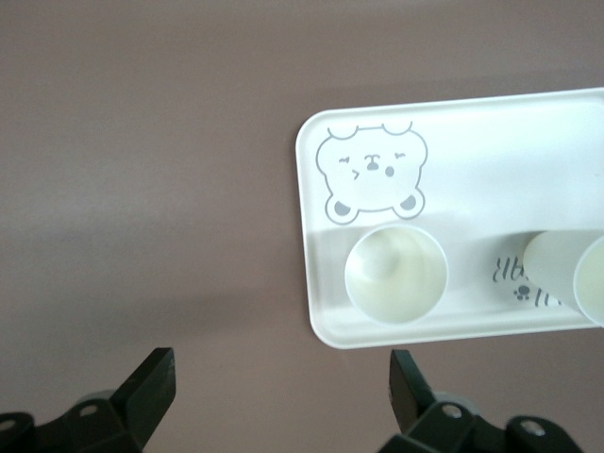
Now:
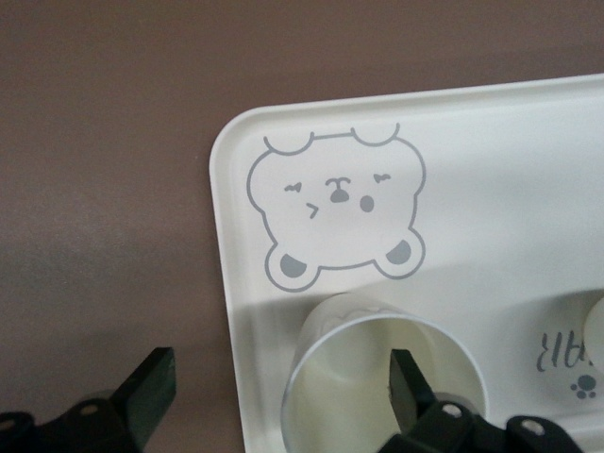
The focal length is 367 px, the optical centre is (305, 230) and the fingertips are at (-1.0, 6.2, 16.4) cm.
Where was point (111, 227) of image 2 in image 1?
[227, 187]
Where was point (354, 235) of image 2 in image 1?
[380, 191]
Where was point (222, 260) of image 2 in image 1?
[301, 203]
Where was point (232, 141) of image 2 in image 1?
[308, 130]
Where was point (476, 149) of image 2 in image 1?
[460, 139]
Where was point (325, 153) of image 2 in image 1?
[364, 139]
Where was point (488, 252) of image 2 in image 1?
[465, 204]
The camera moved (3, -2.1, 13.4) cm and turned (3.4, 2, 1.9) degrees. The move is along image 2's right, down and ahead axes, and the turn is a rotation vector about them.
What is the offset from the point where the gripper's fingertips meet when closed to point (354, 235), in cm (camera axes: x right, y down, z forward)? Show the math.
Same point in image 1: (380, 191)
Lens distortion: small
With the camera's turn undone = (380, 191) rotated by (-3.4, -2, -1.9) degrees = (365, 211)
Disparity in y = 211 − 235 = -24 px
Pixels from centre = 211 − 230 = -19 px
Depth = (focal length × move down − pixels from centre × move ahead) / disparity = (367 × (-2.1) − (-19) × 13.4) / (-24) = (-770.7 − (-254.6)) / (-24) = -516.1 / (-24) = 21.5 cm
Right of the camera = (x − centre x) × depth / focal length = (354 − 305) × 21.5 / 367 = 2.9 cm
Down from the camera = (y − centre y) × depth / focal length = (235 − 230) × 21.5 / 367 = 0.3 cm
Offset = (right, down, depth) − fingertips = (2.9, 0.3, 21.5) − (-1.0, 6.2, 16.4) = (3.9, -5.9, 5.1) cm
Between the fingers? no
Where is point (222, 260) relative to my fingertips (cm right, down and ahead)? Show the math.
Same point in image 1: (301, 203)
Lens distortion: small
With the camera's turn undone = (301, 203) rotated by (-3.4, -2, -1.9) degrees = (288, 225)
Disparity in x = 288 − 222 = 66 px
Pixels from centre = 288 − 305 = -17 px
Depth = (focal length × move right − pixels from centre × move ahead) / disparity = (367 × 3 − (-17) × 13.4) / 66 = (1101 − (-227.8)) / 66 = 1328.8 / 66 = 20.1 cm
Right of the camera = (x − centre x) × depth / focal length = (222 − 305) × 20.1 / 367 = -4.5 cm
Down from the camera = (y − centre y) × depth / focal length = (260 − 230) × 20.1 / 367 = 1.6 cm
Offset = (right, down, depth) − fingertips = (-4.5, 1.6, 20.1) − (-1.0, 6.2, 16.4) = (-3.5, -4.6, 3.7) cm
Between the fingers? no
